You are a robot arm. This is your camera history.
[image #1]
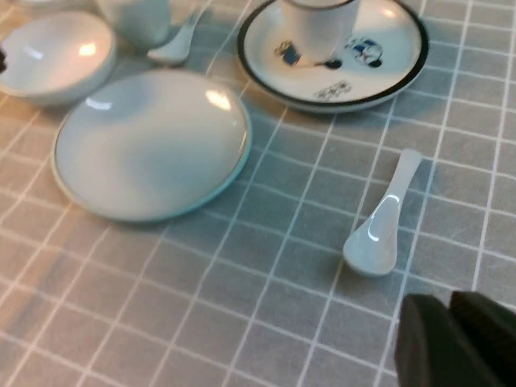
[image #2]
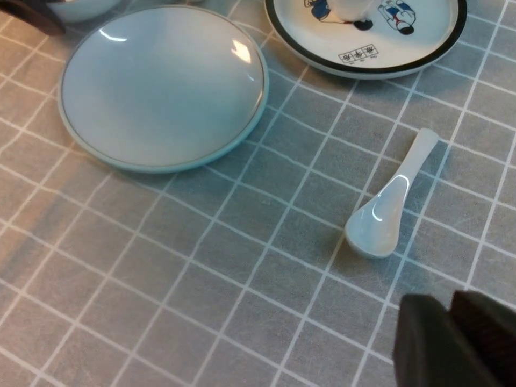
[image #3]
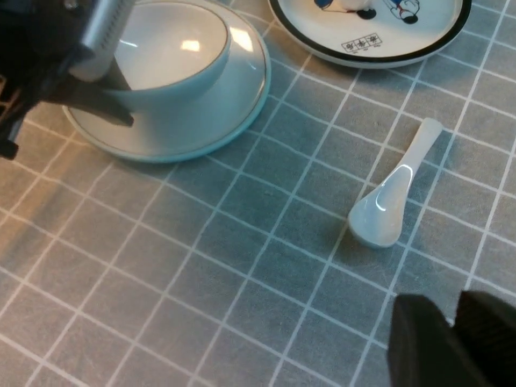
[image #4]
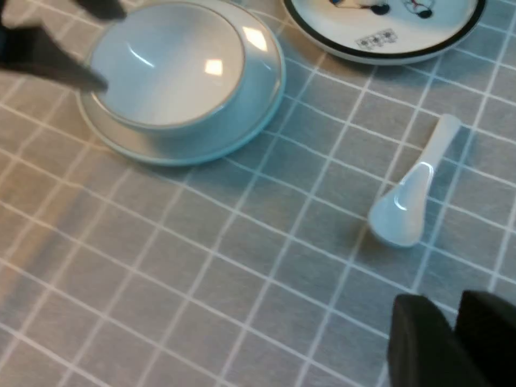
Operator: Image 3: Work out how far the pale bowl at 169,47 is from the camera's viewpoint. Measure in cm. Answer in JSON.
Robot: {"answer_cm": 40.4}
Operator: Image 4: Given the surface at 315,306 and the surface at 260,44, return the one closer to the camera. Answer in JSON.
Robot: {"answer": "surface at 315,306"}
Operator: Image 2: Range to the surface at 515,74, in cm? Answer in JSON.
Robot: {"answer_cm": 45.3}
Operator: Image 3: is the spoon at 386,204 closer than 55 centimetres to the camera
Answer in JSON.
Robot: {"answer": true}
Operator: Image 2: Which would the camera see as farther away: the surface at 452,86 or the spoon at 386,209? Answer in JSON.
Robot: {"answer": "surface at 452,86"}
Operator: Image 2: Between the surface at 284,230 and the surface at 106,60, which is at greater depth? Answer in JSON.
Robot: {"answer": "surface at 106,60"}
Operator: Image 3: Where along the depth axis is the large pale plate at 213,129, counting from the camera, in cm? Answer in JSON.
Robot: {"answer_cm": 39.6}
